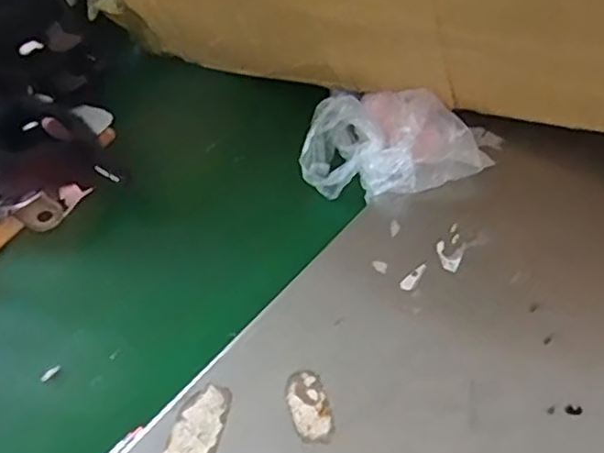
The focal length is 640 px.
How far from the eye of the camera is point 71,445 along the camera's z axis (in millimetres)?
375

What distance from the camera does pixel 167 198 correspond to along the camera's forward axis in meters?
0.496

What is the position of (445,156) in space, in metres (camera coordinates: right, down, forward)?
(0.103, -0.050, 0.460)

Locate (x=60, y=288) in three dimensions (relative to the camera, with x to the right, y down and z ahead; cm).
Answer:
(-16.5, 4.2, 44.7)

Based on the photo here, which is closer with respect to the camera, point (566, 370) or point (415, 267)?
point (566, 370)

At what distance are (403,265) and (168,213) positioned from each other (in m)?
0.184

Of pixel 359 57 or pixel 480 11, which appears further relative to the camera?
pixel 359 57

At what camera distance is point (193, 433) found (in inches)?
13.97

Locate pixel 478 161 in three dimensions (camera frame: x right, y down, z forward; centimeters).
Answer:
(12.6, -4.6, 45.6)

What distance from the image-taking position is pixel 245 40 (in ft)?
1.661

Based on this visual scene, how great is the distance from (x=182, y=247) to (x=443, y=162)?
199 millimetres

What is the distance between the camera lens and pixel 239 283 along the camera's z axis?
44.8cm

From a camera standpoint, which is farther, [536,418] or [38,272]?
[38,272]

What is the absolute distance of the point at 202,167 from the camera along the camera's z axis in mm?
510

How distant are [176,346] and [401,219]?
0.176m

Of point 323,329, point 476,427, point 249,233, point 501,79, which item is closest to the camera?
point 476,427

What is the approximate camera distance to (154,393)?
1.285ft

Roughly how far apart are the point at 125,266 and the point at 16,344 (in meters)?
0.086

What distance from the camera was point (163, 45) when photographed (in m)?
0.561

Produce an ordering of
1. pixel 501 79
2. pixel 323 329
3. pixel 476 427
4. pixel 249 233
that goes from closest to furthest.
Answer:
pixel 476 427, pixel 323 329, pixel 501 79, pixel 249 233

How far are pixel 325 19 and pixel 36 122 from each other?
21.3cm

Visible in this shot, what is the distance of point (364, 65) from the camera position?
0.473m

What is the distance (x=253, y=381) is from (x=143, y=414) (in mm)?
69
